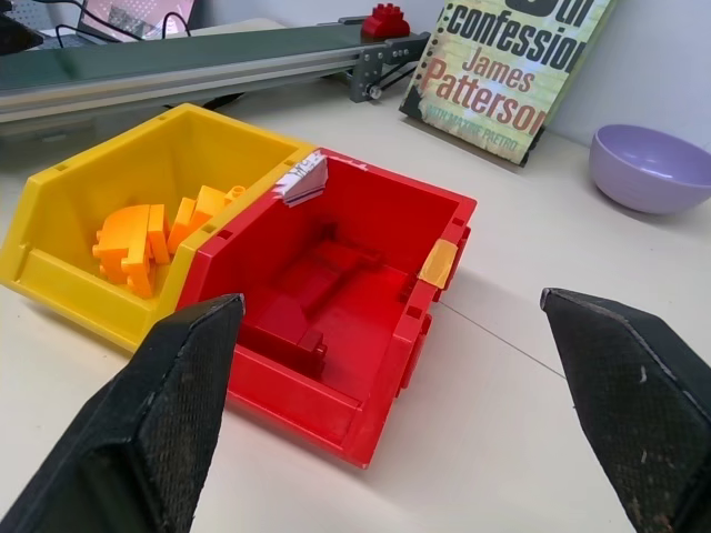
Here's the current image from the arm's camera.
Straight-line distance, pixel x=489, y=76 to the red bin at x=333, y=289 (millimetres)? About 357mm.
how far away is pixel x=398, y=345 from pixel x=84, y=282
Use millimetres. About 177mm.
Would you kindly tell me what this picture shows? A black two-fingered gripper is held over a white table with a yellow bin and a red bin holding plastic bricks, with a book, a purple bowl and a conveyor belt behind them.
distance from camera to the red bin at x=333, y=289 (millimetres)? About 315mm.
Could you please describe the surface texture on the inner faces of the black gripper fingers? They have a fine, grid-like texture with some light scuff marks.
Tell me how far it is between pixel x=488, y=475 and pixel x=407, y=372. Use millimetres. About 76mm.
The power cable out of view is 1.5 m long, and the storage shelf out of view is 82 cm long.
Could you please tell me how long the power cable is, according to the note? The power cable is 1.5 m long.
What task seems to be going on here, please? Sorting plastic bricks by colour into bins
